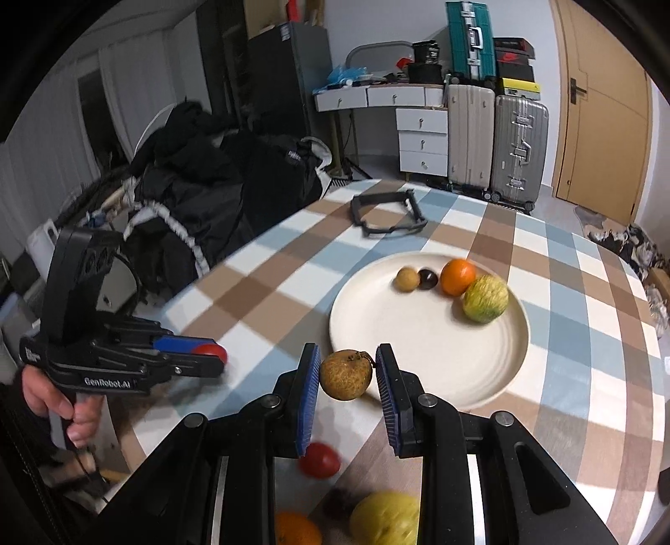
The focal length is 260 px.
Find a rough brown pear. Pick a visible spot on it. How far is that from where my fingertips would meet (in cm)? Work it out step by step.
Where the fingertips would meet: pixel (349, 361), depth ≈ 12.9 cm
Rough brown pear: pixel (346, 374), depth ≈ 10.9 cm
Ahead = object depth − fingertip depth = 10.9 − 12.9 = -2.0 cm
Right of the fingertips ≈ -0.2 cm
Down from the fingertips ≈ 0.0 cm
Total distance = √(ahead² + right² + down²) = √((-2.0)² + (-0.2)² + 0.0²) = 2.0 cm
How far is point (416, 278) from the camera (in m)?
0.276
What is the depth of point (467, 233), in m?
0.379
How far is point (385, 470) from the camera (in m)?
0.158
